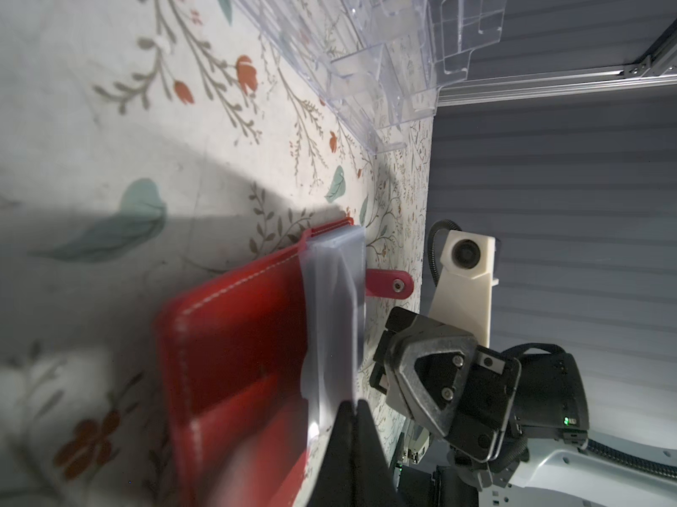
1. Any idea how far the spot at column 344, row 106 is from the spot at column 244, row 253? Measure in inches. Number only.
4.7
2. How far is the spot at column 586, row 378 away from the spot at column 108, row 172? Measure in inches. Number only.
34.2
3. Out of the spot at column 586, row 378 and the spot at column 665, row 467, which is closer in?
spot at column 665, row 467
